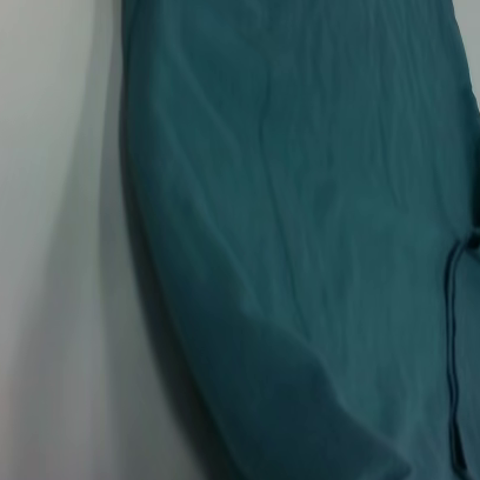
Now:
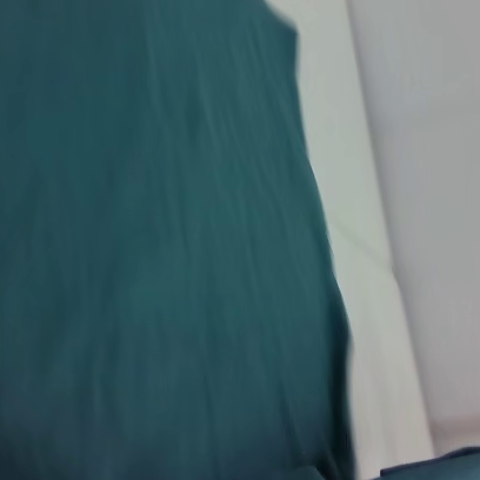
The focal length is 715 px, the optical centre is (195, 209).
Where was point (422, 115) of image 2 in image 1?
out of view
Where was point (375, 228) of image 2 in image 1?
out of view
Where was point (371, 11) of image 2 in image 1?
out of view
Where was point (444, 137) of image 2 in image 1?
out of view
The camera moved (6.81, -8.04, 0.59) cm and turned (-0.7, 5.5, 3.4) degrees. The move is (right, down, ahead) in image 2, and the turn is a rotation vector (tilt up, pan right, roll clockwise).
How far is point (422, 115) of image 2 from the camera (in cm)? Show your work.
In image 1: out of view, so can't triangulate
Depth by eye ≈ 95.1 cm
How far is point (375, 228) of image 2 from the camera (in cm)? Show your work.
In image 1: out of view, so can't triangulate
Depth by eye ≈ 86.1 cm
